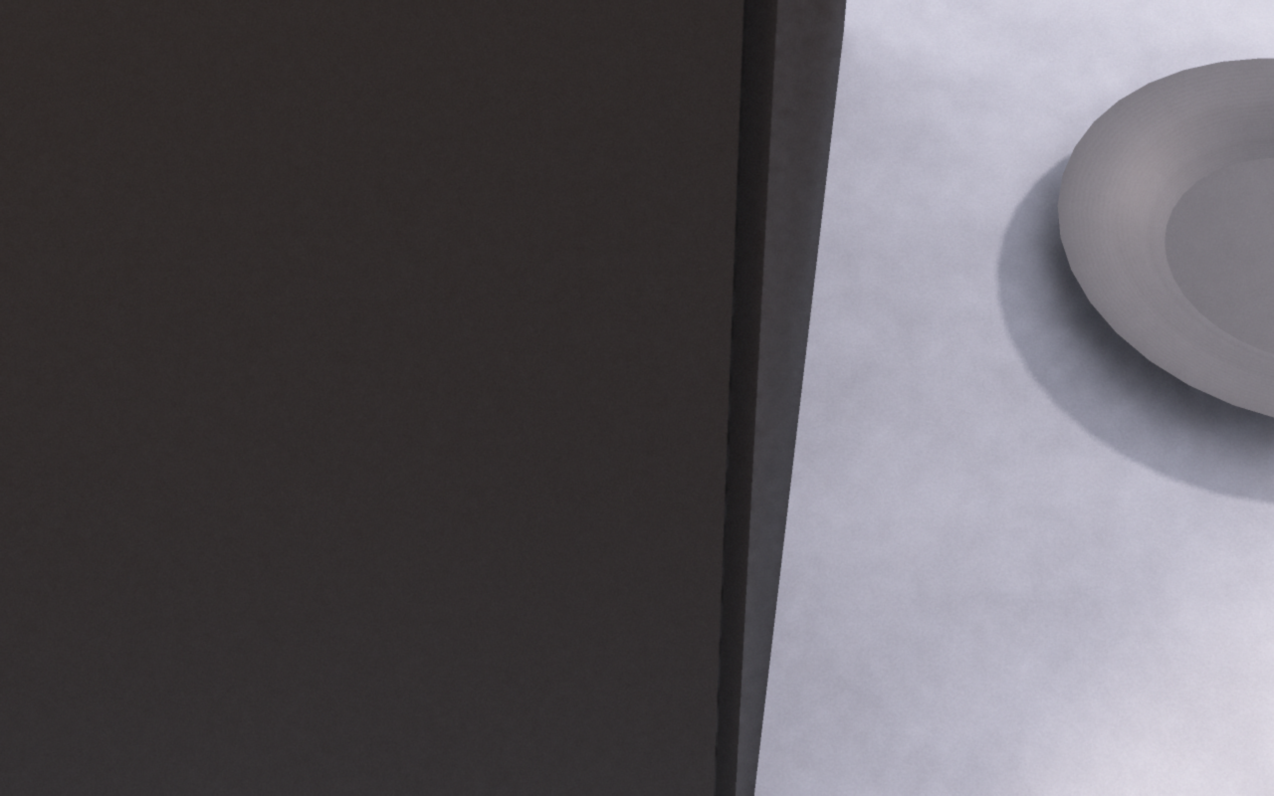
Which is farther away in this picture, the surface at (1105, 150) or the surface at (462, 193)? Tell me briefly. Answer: The surface at (1105, 150) is farther.
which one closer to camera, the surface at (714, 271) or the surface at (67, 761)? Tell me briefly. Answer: Should be the surface at (714, 271).
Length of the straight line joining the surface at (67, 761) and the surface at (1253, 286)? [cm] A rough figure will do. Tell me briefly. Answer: I get 37cm.
